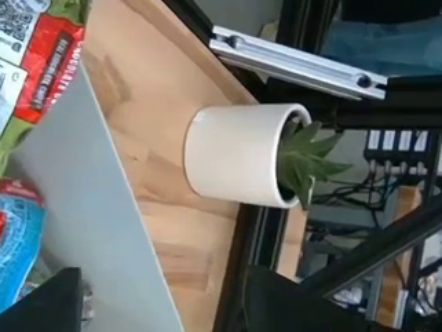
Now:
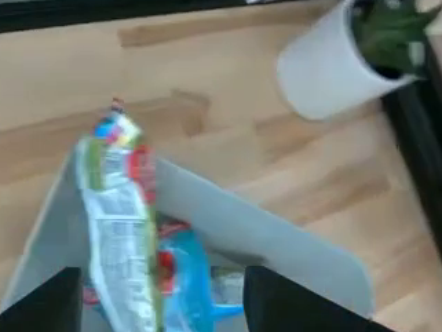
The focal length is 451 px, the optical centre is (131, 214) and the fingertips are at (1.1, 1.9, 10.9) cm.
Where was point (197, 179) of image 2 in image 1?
[109, 141]
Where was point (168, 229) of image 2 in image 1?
[18, 189]
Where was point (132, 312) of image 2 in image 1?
out of view
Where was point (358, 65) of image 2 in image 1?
[271, 167]
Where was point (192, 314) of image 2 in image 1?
out of view
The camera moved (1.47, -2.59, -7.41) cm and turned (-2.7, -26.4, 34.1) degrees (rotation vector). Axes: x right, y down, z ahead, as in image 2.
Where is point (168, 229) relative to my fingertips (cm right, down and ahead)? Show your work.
Same point in image 1: (18, 189)
Lens distortion: small
Without the rotation = (18, 189) rotated by (2.7, 26.4, -34.1) degrees = (216, 175)
Disparity in y = 175 - 229 = -54 px
Pixels from centre = 175 - 214 = -39 px
Depth = (focal length * move down - pixels from centre * move ahead) / disparity = (451 * (-2.59) - (-39) * (-7.41)) / (-54) = (-1168.09 - 288.99) / (-54) = -1457.08 / (-54) = 27.0 cm
Right of the camera = (x - centre x) * depth / focal length = (168 - 131) * 27.0 / 451 = 2.2 cm
Down from the camera = (y - centre y) * depth / focal length = (229 - 214) * 27.0 / 451 = 0.9 cm
Offset = (right, down, depth) - fingertips = (2.2, 0.9, 27.0) - (1.1, 1.9, 10.9) = (1.1, -1.0, 16.1) cm
Between the fingers? no
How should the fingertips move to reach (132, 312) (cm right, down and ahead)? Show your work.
Same point in image 1: out of view, so can't triangulate
Depth ~ 22.1 cm
Right of the camera = (x - centre x) * depth / focal length = (132 - 131) * 22.1 / 451 = 0.0 cm
Down from the camera = (y - centre y) * depth / focal length = (312 - 214) * 22.1 / 451 = 4.8 cm
Offset = (right, down, depth) - fingertips = (0.0, 4.8, 22.1) - (1.1, 1.9, 10.9) = (-1.1, 2.9, 11.2) cm
Between the fingers? no
